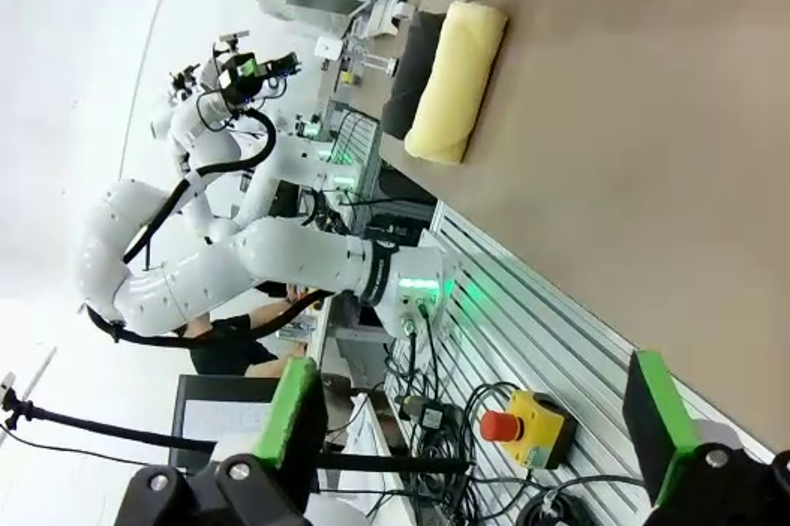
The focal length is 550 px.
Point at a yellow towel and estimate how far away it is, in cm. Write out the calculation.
Position in the image: (472, 29)
Edge pixels: (430, 159), (482, 4)
Span in the image = √((482 − 430)² + (159 − 4)²) = 163 px
Actual span ≈ 20.8 cm
Depth = focal length × actual span ÷ span in the image = 550 × 20.8 ÷ 163 = 70.2 cm
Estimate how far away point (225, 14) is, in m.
4.548
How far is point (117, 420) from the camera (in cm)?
330.6
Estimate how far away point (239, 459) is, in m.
0.092
